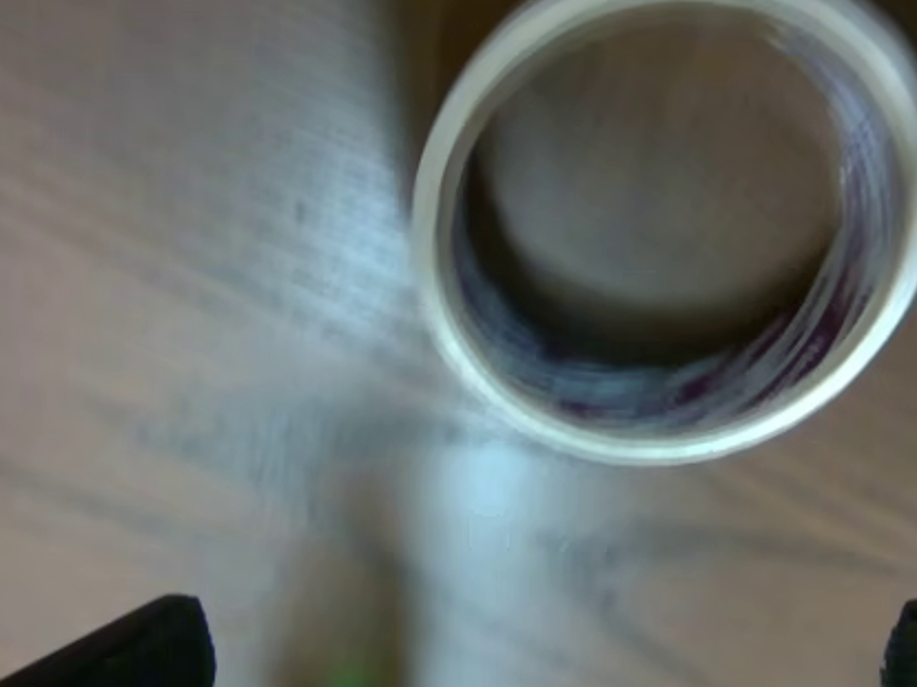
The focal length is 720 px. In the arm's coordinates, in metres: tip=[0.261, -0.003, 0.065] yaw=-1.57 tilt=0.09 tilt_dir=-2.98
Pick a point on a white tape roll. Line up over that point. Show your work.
White tape roll: pixel (621, 415)
Going straight down, the gripper lands at: (533, 411)
Gap right in the image: about 0.018 m
Gap up in the image: about -0.005 m
Image right, in the arm's axes = (cos(yaw), sin(yaw)) = (cos(-1.57), sin(-1.57)) = (0.001, -1.000)
Image up, in the arm's axes = (-sin(yaw), cos(yaw)) = (1.000, 0.001)
Move = gap right * image right + gap up * image up = 0.018 * (0.001, -1.000) + (-0.005) * (1.000, 0.001) = (-0.005, -0.018) m
New position = tip + move = (0.261, -0.003) + (-0.005, -0.018) = (0.256, -0.021) m
Distance to move = sqrt((-0.005)^2 + (-0.018)^2) = 0.019 m
Already lined up (within 0.02 m)? 0.019 < 0.02, so yes
